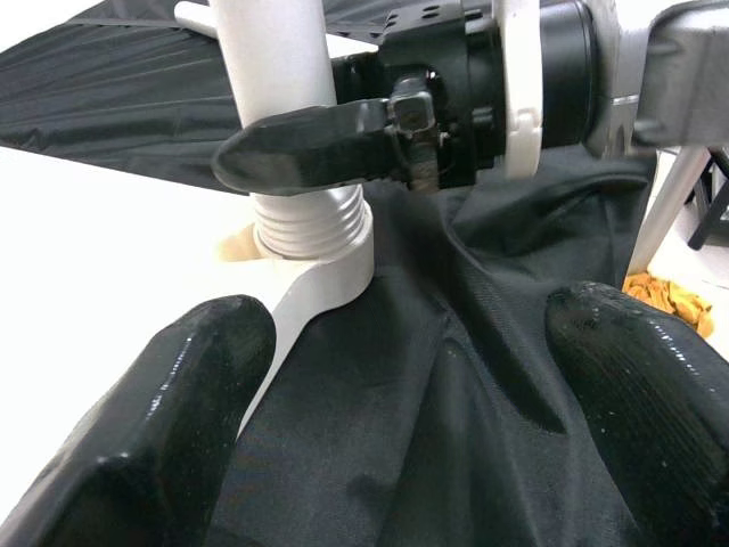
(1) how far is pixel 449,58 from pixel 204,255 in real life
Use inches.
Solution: Estimated: 5.4 in.
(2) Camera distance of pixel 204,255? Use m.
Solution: The camera is 0.210 m from pixel 204,255.
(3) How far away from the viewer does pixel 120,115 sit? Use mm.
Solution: Looks like 345 mm.
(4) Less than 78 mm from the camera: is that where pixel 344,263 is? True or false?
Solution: false
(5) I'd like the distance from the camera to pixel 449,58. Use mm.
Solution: That's 133 mm.
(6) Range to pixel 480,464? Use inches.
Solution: Approximately 5.7 in.
